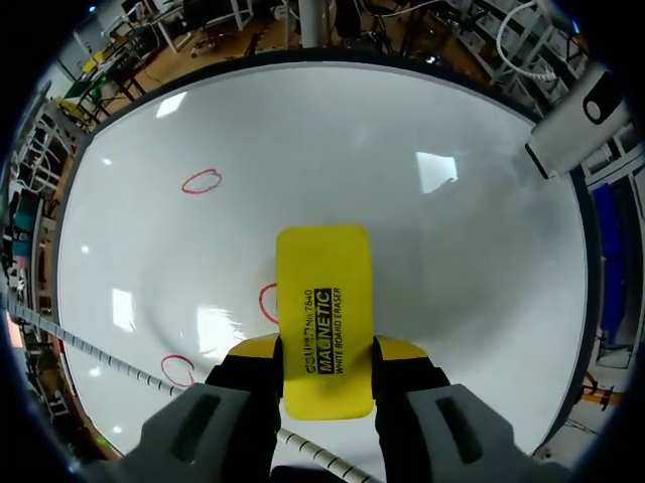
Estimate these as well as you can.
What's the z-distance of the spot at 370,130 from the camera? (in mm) 151
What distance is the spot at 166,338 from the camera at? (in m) 0.122
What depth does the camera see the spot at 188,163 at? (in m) 0.147
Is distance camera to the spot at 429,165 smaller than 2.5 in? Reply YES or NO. NO
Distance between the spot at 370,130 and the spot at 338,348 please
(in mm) 157
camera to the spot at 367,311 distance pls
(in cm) 9.4
